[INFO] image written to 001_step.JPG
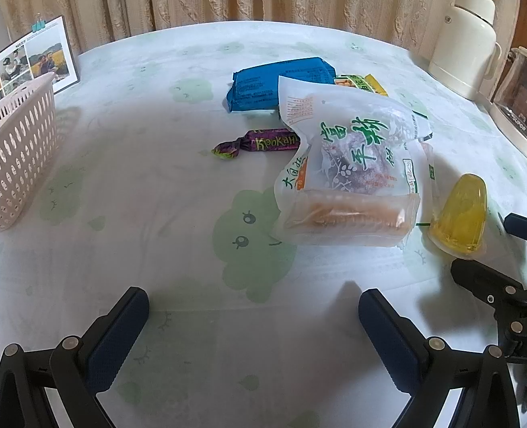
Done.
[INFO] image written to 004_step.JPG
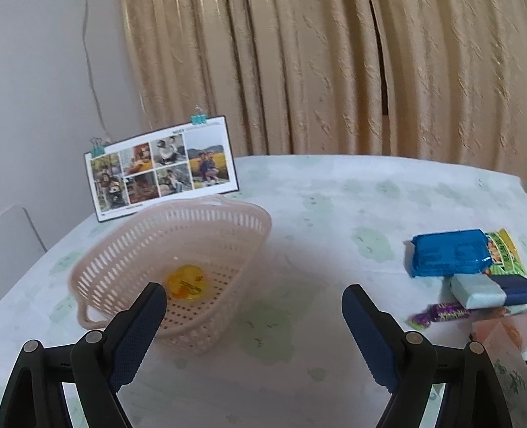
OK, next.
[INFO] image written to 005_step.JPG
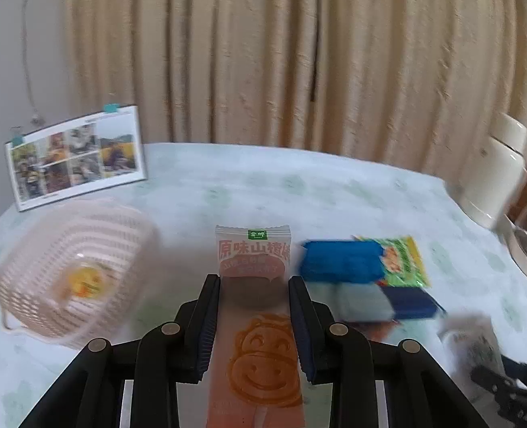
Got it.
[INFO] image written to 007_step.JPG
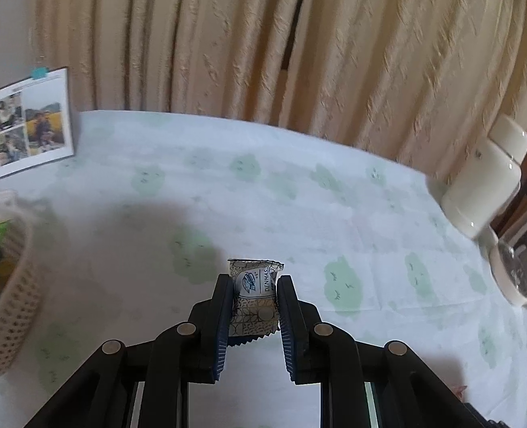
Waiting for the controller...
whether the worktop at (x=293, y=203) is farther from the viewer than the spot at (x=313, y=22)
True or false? false
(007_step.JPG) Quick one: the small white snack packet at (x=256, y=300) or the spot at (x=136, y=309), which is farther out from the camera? the spot at (x=136, y=309)
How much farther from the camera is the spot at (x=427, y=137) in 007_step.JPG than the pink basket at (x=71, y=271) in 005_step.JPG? 62.3 cm
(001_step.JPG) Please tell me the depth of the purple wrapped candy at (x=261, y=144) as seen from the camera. 16.8 cm
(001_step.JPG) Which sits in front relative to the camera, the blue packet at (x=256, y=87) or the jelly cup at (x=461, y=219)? the jelly cup
